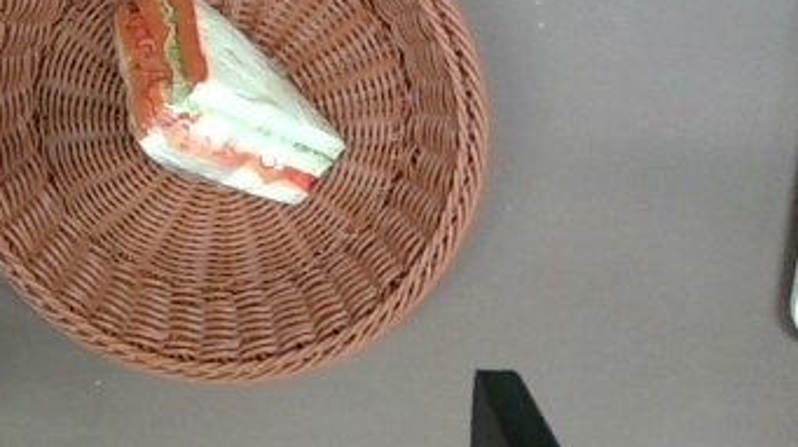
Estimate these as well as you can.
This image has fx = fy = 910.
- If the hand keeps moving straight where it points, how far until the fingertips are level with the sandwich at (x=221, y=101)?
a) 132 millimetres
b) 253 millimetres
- b
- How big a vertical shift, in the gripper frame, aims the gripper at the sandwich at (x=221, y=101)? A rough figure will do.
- Up by 6 millimetres
